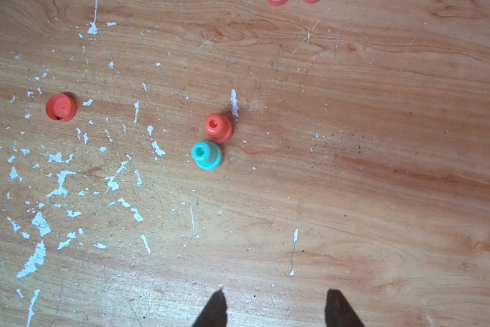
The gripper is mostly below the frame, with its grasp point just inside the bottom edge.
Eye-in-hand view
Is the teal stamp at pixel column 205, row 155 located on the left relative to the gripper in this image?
Yep

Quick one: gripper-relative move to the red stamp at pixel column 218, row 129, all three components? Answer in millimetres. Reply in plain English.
Relative to the gripper's fingertips, the red stamp at pixel column 218, row 129 is positioned 55 mm left, 13 mm up and 151 mm forward.

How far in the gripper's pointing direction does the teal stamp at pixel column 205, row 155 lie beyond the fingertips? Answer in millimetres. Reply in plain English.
Depth-wise, along the approach, the teal stamp at pixel column 205, row 155 lies in front of the fingers by 138 mm.

